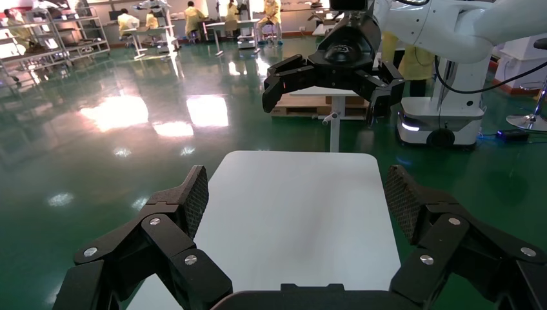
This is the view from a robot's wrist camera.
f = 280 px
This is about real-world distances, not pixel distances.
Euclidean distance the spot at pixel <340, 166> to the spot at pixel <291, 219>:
32.9 cm
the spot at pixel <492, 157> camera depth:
227.2 cm
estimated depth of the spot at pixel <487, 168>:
213.5 cm
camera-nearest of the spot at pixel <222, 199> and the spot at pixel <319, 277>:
The spot at pixel <319, 277>
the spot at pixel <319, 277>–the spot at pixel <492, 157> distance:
236.8 cm
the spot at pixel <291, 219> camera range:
78.2 cm
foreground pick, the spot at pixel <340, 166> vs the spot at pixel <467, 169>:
The spot at pixel <340, 166>
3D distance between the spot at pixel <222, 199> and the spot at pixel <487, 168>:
221.1 cm
